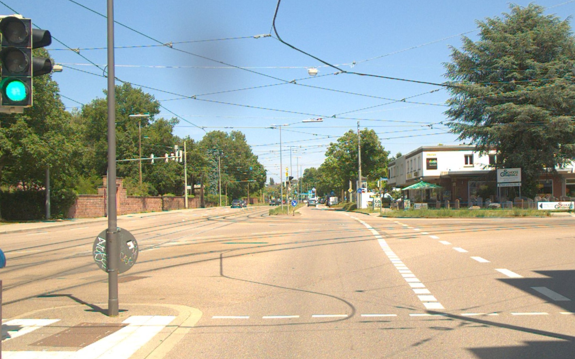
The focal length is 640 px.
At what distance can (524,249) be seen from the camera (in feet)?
57.4

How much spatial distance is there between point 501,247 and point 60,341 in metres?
14.5

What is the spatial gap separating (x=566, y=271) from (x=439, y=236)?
11.3 metres

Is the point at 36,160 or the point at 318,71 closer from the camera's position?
the point at 318,71

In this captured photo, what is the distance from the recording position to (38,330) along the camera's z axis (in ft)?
24.7

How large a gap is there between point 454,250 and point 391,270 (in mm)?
5161

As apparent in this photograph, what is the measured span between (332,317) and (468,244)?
12662 millimetres

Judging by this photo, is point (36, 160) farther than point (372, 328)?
Yes

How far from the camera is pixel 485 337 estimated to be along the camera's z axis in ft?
22.2

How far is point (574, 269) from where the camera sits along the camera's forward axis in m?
12.7

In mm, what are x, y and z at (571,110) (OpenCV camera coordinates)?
(26049, -6006, 57114)

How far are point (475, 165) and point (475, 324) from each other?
6765cm

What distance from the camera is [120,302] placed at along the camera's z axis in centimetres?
986

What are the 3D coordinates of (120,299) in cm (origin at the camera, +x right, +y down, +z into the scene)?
(-260, 179, 1008)

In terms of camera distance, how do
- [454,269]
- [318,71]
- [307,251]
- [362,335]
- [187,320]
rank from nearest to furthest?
[362,335]
[187,320]
[454,269]
[307,251]
[318,71]

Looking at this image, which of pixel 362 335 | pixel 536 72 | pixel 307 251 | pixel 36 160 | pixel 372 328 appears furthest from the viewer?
pixel 536 72

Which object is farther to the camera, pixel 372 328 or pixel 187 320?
pixel 187 320

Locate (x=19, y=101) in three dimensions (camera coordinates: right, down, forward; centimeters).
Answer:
(-252, -70, 618)

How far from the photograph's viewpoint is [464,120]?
6240 centimetres

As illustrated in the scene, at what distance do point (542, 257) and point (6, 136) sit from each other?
41.9 m

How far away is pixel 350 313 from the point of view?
8487 millimetres

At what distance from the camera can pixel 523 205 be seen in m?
53.7

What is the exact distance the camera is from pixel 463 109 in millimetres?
59338
